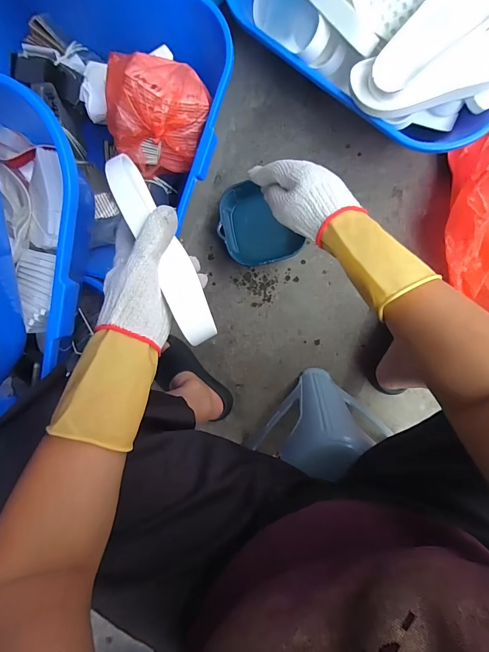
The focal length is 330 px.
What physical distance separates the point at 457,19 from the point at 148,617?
0.929m

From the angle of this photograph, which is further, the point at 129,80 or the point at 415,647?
the point at 129,80

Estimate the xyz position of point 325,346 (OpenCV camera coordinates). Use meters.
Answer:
(0.196, 0.049, 0.806)

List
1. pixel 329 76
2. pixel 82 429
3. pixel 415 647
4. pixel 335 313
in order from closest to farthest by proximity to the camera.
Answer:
pixel 415 647
pixel 82 429
pixel 329 76
pixel 335 313

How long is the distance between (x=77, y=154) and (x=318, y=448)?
0.787m

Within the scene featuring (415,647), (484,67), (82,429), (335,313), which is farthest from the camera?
(335,313)

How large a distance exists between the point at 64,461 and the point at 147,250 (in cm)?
20.2

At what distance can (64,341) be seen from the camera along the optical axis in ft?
1.576

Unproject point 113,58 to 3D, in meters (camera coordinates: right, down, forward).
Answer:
(-0.225, -0.460, 0.573)

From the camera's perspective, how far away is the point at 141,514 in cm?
37.2

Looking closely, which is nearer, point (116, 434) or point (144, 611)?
point (116, 434)

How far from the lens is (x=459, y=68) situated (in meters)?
0.544

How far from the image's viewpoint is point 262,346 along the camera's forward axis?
2.722 ft

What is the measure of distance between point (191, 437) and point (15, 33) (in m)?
0.920

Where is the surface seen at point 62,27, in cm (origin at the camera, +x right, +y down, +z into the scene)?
(-38.4, -63.0, 70.4)

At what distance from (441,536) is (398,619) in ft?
0.504

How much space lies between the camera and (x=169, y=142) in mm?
603

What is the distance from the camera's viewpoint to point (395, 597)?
0.591ft

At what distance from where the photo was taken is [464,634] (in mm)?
155

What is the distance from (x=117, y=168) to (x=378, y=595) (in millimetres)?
421

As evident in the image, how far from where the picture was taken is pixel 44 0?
0.668 metres

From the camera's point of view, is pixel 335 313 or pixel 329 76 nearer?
pixel 329 76

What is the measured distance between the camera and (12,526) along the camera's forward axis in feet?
0.854
